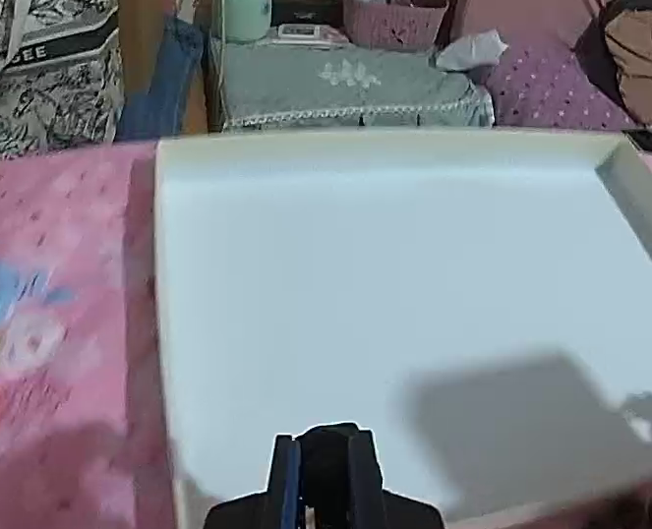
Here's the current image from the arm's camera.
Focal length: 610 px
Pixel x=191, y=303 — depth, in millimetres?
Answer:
I'd estimate 308 millimetres.
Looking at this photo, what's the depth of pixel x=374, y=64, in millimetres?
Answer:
Approximately 1076 millimetres.
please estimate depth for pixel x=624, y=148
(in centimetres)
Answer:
It's about 40.7 centimetres away.
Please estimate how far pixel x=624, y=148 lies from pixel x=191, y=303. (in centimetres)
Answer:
Around 32.5 centimetres.
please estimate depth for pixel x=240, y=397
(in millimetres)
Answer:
Roughly 277 millimetres.
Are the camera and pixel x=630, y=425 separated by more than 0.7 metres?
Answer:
No
